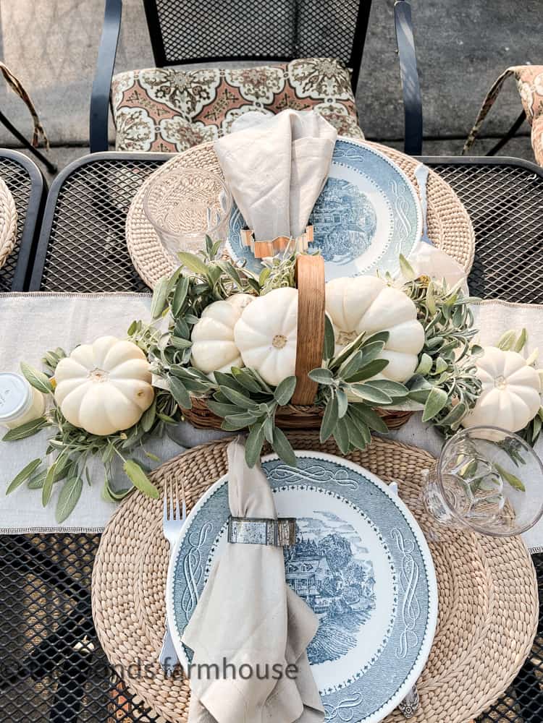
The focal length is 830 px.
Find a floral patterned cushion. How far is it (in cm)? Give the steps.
Pixel: (222, 101)
Opposite edges: (114, 112), (350, 88)
Span in the image = √((350 - 114)² + (112 - 88)²) = 237 px
Physical span ≈ 41.4 cm
Depth = focal length · physical span / span in the image = 830 · 41.4 / 237 = 145.0 cm
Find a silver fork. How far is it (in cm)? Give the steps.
Pixel: (171, 536)
Opposite edges: (167, 676), (174, 482)
Span in the image = √((174 - 167)² + (676 - 482)²) = 194 px
Physical span ≈ 19.6 cm
Depth = focal length · physical span / span in the image = 830 · 19.6 / 194 = 83.9 cm
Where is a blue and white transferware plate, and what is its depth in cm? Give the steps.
Pixel: (355, 215)
Opposite edges: (232, 257), (415, 192)
Span in the image = √((415 - 232)² + (257 - 192)²) = 194 px
Physical span ≈ 23.6 cm
Depth = focal length · physical span / span in the image = 830 · 23.6 / 194 = 101.0 cm
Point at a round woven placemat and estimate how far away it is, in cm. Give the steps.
Pixel: (204, 156)
Opposite edges: (126, 220), (465, 211)
Span in the image = √((465 - 126)² + (220 - 211)²) = 339 px
Physical span ≈ 41.7 cm
Depth = focal length · physical span / span in the image = 830 · 41.7 / 339 = 102.1 cm
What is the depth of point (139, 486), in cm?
84.3
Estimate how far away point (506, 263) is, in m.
1.058
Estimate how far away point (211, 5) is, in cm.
146.3
